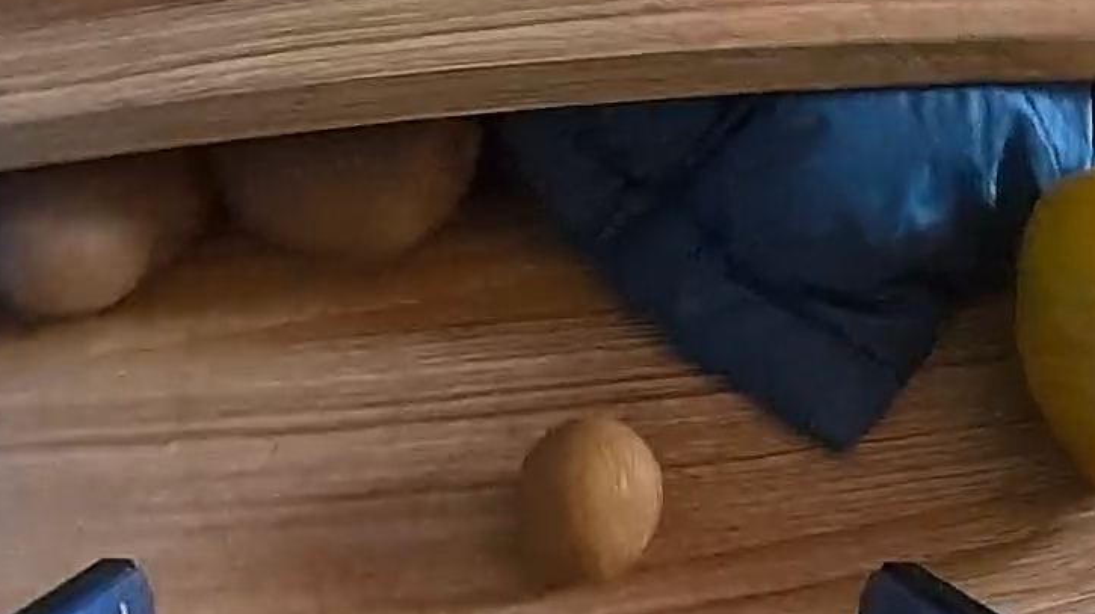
For the small brown fruit located at (592, 491), the width is 26 millimeters.
The camera sees the small brown fruit located at (592, 491) at a depth of 194 millimeters.
